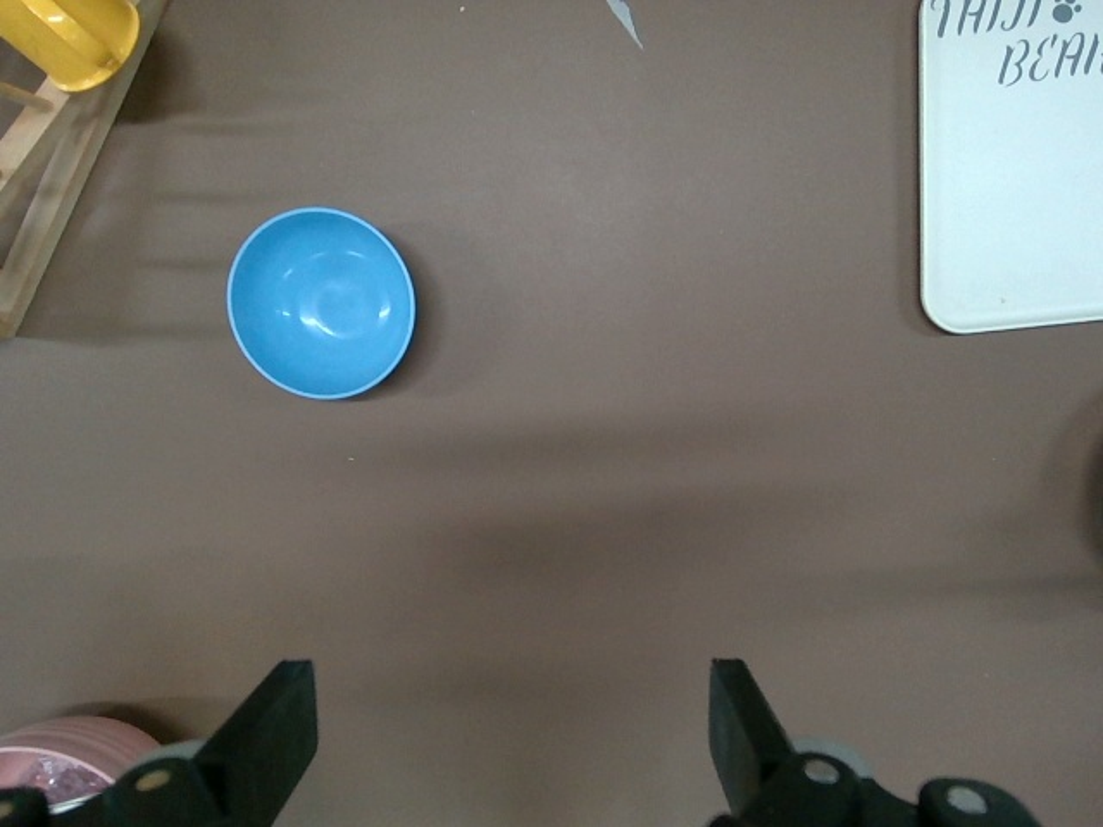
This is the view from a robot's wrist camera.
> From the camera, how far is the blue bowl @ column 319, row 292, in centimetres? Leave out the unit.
51.1
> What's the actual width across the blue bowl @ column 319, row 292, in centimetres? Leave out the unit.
13.1
